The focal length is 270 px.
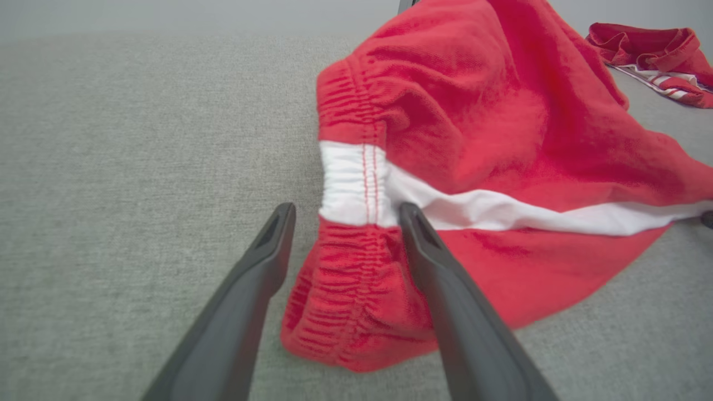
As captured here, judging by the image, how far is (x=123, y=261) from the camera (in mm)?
116

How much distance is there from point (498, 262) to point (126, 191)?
18.6 centimetres

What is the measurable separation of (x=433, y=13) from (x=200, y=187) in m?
0.139

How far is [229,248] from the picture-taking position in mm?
124

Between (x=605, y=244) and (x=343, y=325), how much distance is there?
5.88 inches

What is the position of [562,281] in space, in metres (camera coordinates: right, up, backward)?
(0.100, -0.043, -0.129)

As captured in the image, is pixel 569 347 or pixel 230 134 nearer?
pixel 569 347

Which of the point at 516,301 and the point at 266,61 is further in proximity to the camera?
the point at 266,61

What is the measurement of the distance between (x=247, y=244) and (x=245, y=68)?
0.179m

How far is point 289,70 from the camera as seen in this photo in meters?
0.241

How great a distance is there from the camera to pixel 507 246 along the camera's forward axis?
0.409ft

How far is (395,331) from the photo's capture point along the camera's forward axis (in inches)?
3.34

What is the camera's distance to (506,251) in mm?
125

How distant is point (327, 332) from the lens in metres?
0.079

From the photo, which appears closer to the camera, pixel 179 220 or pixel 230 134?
pixel 179 220

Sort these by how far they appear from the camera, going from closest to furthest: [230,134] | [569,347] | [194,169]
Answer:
[569,347]
[194,169]
[230,134]

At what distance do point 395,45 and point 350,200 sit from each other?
2.30 inches

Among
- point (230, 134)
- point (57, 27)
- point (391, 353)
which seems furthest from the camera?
point (57, 27)

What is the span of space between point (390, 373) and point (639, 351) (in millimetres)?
115

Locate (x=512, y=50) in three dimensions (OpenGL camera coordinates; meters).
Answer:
(0.098, 0.088, -0.167)

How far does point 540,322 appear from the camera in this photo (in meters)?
0.121

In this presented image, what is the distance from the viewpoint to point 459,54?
0.107 meters

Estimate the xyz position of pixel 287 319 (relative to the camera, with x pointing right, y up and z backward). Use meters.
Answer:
(-0.024, -0.046, -0.098)
